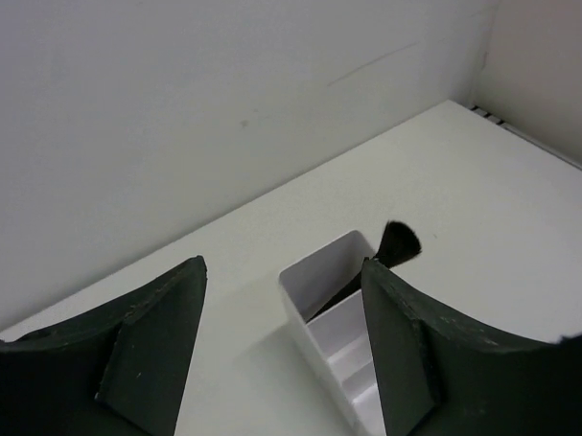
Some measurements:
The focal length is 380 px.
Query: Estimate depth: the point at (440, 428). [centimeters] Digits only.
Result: 7.1
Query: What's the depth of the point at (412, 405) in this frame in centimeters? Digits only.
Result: 8.4
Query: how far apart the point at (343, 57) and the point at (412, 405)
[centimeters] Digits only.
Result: 51.1
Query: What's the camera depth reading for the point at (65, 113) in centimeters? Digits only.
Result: 36.7
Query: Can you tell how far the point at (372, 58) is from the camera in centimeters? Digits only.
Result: 55.0
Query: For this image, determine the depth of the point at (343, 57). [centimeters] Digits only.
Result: 51.9
